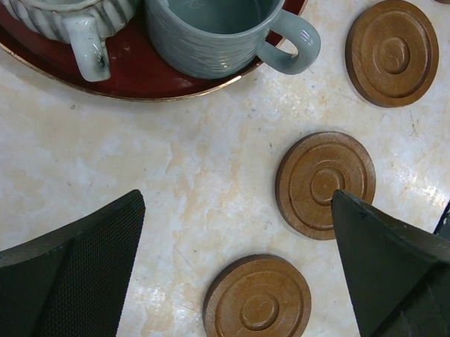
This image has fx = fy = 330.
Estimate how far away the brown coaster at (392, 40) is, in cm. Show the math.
Actual span ≈ 10.8 cm
Edge pixels: (392, 0), (392, 106)
Span in pixels = 106 - 0 = 106 px
Distance from the camera = focal length · actual span / span in pixels = 330 · 10.8 / 106 = 33.6 cm
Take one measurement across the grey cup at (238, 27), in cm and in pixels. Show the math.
Actual span ≈ 11.7 cm
Edge pixels: (147, 27), (313, 27)
Span in pixels = 313 - 147 = 166 px
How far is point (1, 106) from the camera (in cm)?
25.2
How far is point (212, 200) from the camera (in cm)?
30.3
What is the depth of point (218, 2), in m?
0.282
